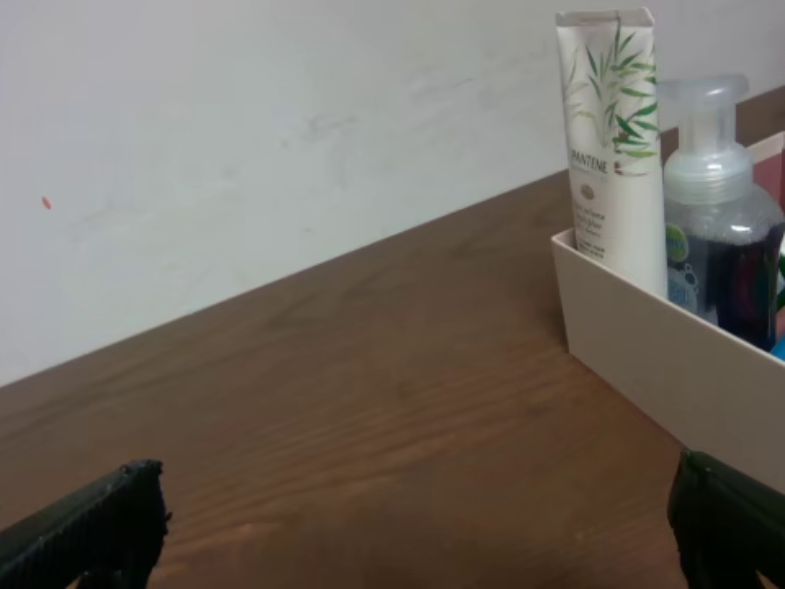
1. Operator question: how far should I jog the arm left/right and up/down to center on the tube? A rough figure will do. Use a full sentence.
In the wrist camera view, aligning the jaws with the tube takes a move of 4 in right and 1 in up.
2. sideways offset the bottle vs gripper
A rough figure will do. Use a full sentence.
The off-center distance of the bottle from the gripper centerline is 6 in right.
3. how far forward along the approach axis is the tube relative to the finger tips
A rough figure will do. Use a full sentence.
Only counting the approach direction, the tube is forward of the fingertip plane by 7 in.
